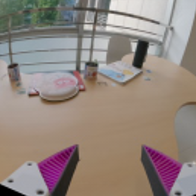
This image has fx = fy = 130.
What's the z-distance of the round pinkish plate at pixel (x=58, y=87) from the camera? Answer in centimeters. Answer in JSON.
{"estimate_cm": 60.8}

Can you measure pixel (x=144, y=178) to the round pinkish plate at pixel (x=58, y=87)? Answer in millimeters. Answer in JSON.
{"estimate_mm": 517}

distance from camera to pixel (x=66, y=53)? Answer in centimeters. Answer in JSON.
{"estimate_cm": 195.3}

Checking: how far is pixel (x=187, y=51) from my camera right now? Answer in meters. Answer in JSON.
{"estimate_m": 1.744}

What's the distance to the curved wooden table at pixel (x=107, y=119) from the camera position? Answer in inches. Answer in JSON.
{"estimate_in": 19.6}

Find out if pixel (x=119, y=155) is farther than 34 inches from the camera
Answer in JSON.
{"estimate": false}

